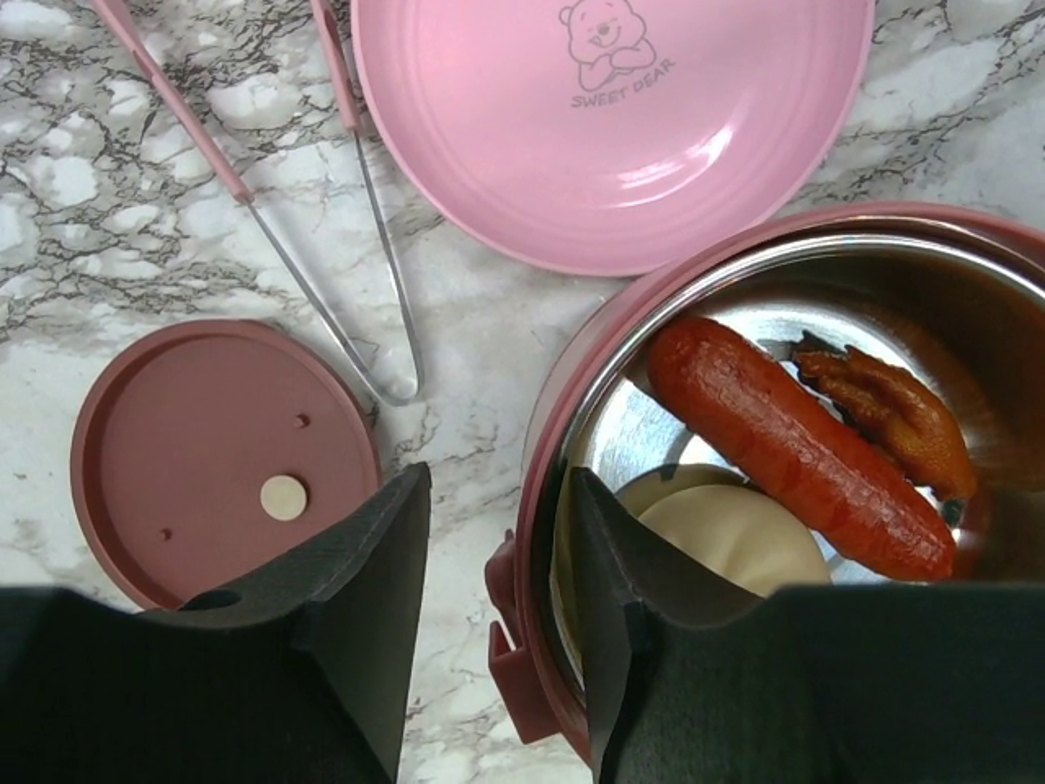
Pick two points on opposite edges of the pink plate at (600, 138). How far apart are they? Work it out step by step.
True size: about 17.5 cm
Opposite edges: (384, 138), (833, 138)
Apparent size = 833 - 384 = 449 px
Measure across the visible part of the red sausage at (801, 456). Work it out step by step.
True size: about 2.5 cm
Opposite edges: (769, 495), (833, 419)
Apparent size = sqrt((833 - 769)^2 + (495 - 419)^2) = 99 px
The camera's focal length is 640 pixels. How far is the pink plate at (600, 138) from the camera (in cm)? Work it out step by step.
Depth = focal length * true size / apparent size = 640 * 17.5 / 449 = 24.9 cm
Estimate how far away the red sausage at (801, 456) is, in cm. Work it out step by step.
Depth = focal length * true size / apparent size = 640 * 2.5 / 99 = 16.2 cm
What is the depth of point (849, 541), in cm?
16.0
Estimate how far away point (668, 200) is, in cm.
27.2
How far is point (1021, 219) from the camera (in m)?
0.275
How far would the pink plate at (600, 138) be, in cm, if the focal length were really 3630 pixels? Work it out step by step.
Depth = focal length * true size / apparent size = 3630 * 17.5 / 449 = 141.5 cm
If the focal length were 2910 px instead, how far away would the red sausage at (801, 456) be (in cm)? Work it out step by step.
Depth = focal length * true size / apparent size = 2910 * 2.5 / 99 = 73.5 cm
